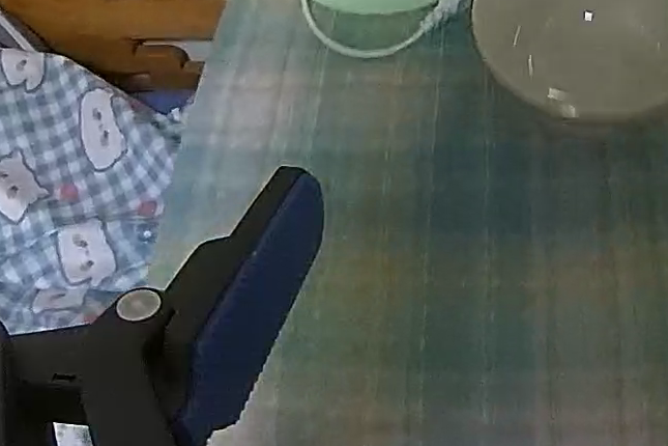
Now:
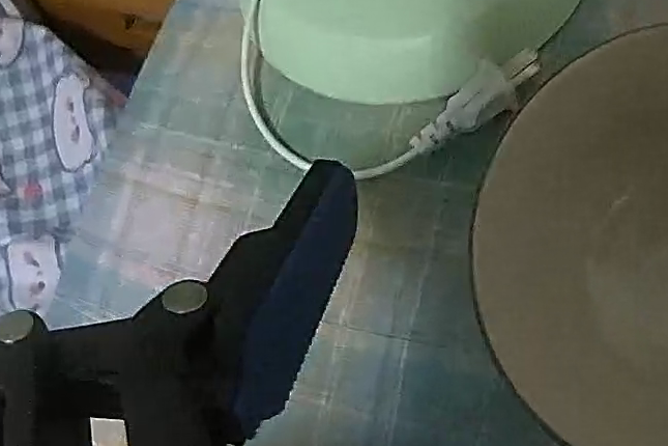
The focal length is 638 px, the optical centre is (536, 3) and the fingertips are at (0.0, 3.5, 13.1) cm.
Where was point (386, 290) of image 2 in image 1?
[415, 109]
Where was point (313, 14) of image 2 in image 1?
out of view
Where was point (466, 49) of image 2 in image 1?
out of view
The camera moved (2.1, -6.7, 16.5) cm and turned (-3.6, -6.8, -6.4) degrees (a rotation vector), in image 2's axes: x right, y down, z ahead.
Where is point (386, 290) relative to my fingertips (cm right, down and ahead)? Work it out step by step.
In image 1: (415, 109)
Lens distortion: too large to triangulate
Depth ~ 20.2 cm
Right of the camera ~ -5.2 cm
Down from the camera ~ 10.0 cm
From the fingertips = (right, down, depth) - fingertips = (-5.2, 10.0, 20.2) - (0.0, 3.5, 13.1) = (-5.2, 6.5, 7.1) cm
Between the fingers? no
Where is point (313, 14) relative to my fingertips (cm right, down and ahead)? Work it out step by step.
In image 1: out of view, so can't triangulate
Depth ~ 25.4 cm
Right of the camera ~ -9.3 cm
Down from the camera ~ 0.4 cm
From the fingertips = (right, down, depth) - fingertips = (-9.3, 0.4, 25.4) - (0.0, 3.5, 13.1) = (-9.3, -3.1, 12.3) cm
Between the fingers? no
